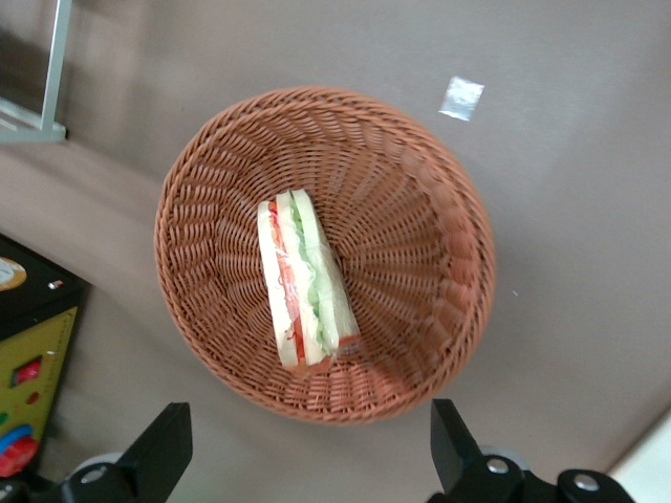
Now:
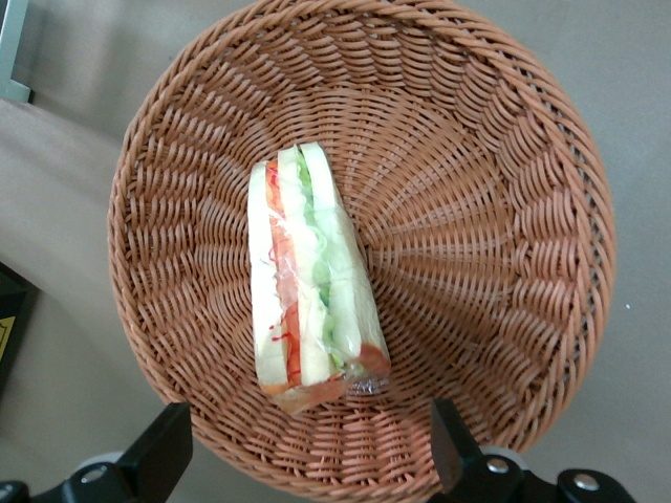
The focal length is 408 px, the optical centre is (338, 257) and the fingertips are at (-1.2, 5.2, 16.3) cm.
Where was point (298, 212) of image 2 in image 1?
[295, 249]
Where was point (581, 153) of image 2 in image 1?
[474, 212]
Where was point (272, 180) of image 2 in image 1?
[274, 221]
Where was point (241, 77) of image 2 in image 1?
[246, 140]
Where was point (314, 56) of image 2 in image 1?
[299, 126]
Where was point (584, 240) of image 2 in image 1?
[475, 264]
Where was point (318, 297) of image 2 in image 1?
[312, 312]
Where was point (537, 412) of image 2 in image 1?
[449, 365]
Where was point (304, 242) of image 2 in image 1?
[301, 273]
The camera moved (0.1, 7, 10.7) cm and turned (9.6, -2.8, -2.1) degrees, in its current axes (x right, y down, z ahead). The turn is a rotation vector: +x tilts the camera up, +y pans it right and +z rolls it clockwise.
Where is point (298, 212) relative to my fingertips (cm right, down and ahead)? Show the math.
Same point in image 1: (295, 249)
Lens distortion: small
Without the rotation = (295, 249) rotated by (-9.6, 2.8, 2.1) degrees = (314, 316)
Disparity in y = 316 - 212 = 104 px
Pixels from centre = 316 - 257 = 59 px
Depth = (focal length × move down - pixels from centre × move ahead) / disparity = (408 × 7 - 59 × 10.7) / 104 = (2856 - 631.3) / 104 = 2224.7 / 104 = 21.4 cm
Right of the camera = (x - centre x) × depth / focal length = (298 - 338) × 21.4 / 408 = -2.1 cm
Down from the camera = (y - centre y) × depth / focal length = (212 - 257) × 21.4 / 408 = -2.4 cm
Offset = (right, down, depth) - fingertips = (-2.1, -2.4, 21.4) - (-1.2, 5.2, 16.3) = (-0.9, -7.6, 5.1) cm
Is that point where the fingertips would close? no
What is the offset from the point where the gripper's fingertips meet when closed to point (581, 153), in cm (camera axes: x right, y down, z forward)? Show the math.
Same point in image 1: (474, 212)
Lens distortion: small
Without the rotation = (474, 212) rotated by (-9.6, 2.8, 2.1) degrees = (496, 286)
Disparity in y = 286 - 153 = 133 px
Pixels from centre = 286 - 257 = 29 px
Depth = (focal length × move down - pixels from centre × move ahead) / disparity = (408 × 7 - 29 × 10.7) / 133 = (2856 - 310.3) / 133 = 2545.7 / 133 = 19.1 cm
Right of the camera = (x - centre x) × depth / focal length = (581 - 338) × 19.1 / 408 = 11.4 cm
Down from the camera = (y - centre y) × depth / focal length = (153 - 257) × 19.1 / 408 = -4.9 cm
Offset = (right, down, depth) - fingertips = (11.4, -4.9, 19.1) - (-1.2, 5.2, 16.3) = (12.6, -10.1, 2.8) cm
Is that point where the fingertips would close? no
